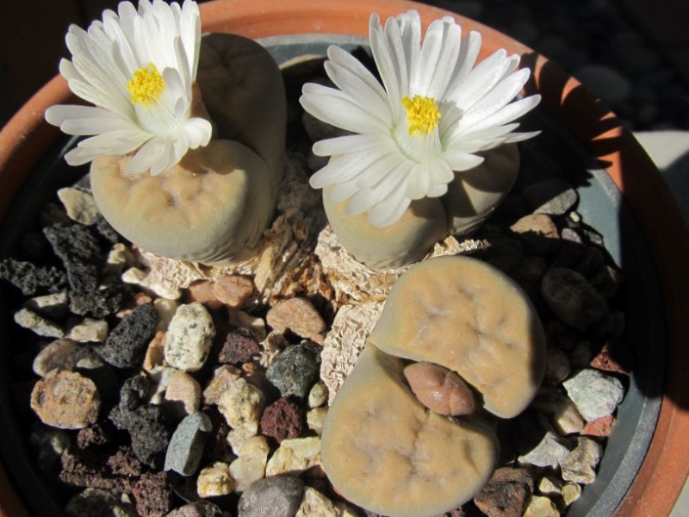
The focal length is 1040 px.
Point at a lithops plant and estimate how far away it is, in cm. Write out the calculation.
Location: (417, 139)
Edge pixels: (365, 263), (460, 28)
Apparent size = √((460 - 365)² + (263 - 28)²) = 253 px
True size ≈ 3.1 cm
Distance from the camera = focal length × true size / apparent size = 1040 × 3.1 / 253 = 12.7 cm
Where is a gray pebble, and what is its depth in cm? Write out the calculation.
Location: (573, 298)
Edge pixels: (544, 275), (598, 320)
Apparent size = √((598 - 544)² + (320 - 275)²) = 70 px
True size ≈ 1.0 cm
Distance from the camera = focal length × true size / apparent size = 1040 × 1.0 / 70 = 14.9 cm
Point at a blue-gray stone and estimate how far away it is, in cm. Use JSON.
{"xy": [188, 444], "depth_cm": 13.9}
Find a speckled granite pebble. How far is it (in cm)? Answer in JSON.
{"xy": [189, 337], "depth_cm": 14.6}
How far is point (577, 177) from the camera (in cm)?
16.0
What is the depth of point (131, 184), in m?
0.130
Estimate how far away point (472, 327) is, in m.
0.123
